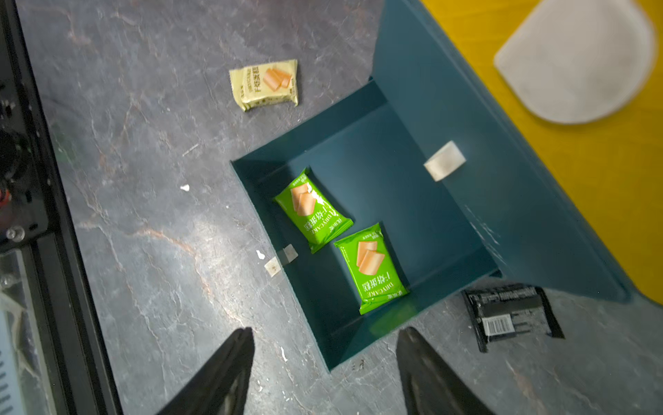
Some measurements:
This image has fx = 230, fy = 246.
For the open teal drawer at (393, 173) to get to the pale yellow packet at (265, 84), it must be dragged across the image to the left.
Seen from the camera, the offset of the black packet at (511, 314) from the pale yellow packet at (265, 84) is 248 mm right, 229 mm down and 49 mm back.
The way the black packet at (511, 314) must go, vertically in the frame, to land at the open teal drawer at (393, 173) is up.
